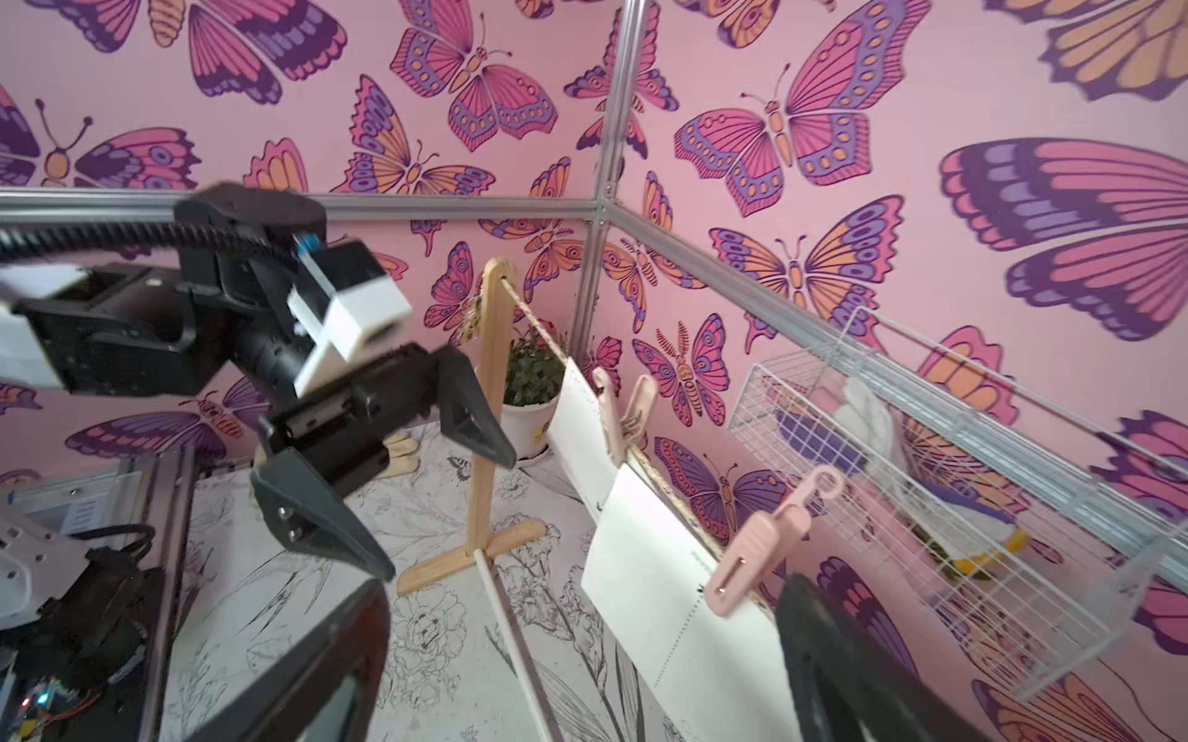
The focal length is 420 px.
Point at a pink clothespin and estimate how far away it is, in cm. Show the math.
Position in the image: (761, 545)
Edge pixels: (709, 606), (828, 465)
Size in pixels = sqrt((828 - 709)^2 + (606 - 465)^2) = 185 px
Actual size: about 7.9 cm
Depth = focal length * actual size / size in pixels = 420 * 7.9 / 185 = 17.9 cm
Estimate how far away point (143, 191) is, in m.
0.507
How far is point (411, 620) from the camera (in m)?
0.552
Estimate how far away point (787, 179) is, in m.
0.536
